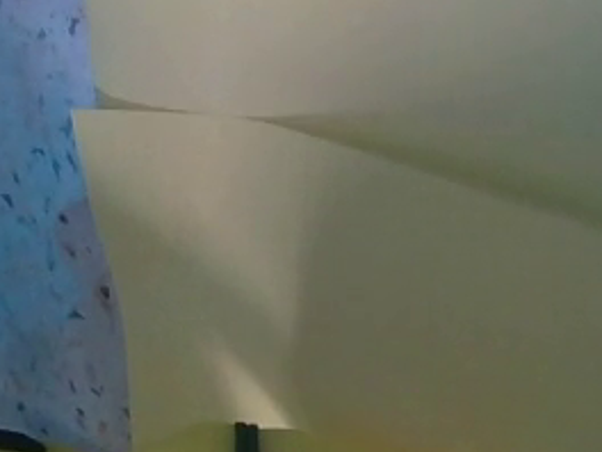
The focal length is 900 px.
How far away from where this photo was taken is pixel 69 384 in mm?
137

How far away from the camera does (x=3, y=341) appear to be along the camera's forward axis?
0.15 m

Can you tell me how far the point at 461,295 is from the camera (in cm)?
8.6

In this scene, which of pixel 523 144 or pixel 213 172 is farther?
pixel 213 172

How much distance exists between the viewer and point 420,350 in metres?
0.09

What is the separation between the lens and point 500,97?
0.255ft

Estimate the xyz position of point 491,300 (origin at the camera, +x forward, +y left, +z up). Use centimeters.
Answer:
(8.4, -1.7, -0.7)

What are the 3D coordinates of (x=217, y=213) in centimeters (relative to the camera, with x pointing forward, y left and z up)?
(10.4, 1.0, 0.2)

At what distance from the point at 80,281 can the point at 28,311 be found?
0.67 inches

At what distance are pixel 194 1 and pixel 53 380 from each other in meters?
0.07

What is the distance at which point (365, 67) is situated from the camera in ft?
0.28

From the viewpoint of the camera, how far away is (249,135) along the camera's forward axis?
0.319 feet

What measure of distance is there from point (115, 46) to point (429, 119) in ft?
0.14

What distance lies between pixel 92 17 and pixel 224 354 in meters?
0.04

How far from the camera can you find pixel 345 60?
0.284 feet

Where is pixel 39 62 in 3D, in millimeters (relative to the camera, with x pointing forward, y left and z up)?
(118, 35, 22)

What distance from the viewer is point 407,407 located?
0.310 feet

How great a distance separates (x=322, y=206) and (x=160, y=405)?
44mm

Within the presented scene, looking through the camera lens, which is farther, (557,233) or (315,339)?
(315,339)

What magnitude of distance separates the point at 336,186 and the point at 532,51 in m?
0.03
